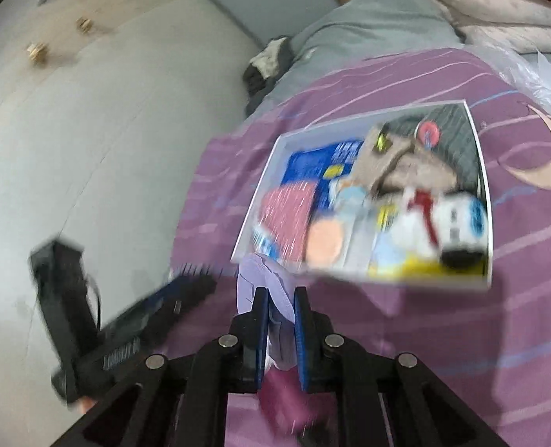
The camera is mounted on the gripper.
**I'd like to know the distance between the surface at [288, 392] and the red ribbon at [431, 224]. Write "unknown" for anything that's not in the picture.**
0.151 m.

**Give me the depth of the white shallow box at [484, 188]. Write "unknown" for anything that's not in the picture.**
0.127 m.

